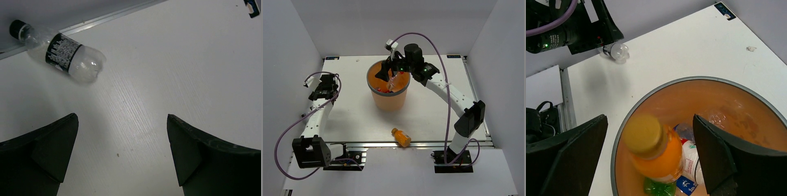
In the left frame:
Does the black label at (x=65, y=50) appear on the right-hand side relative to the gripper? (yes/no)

No

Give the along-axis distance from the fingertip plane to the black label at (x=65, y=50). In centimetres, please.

13.1 cm

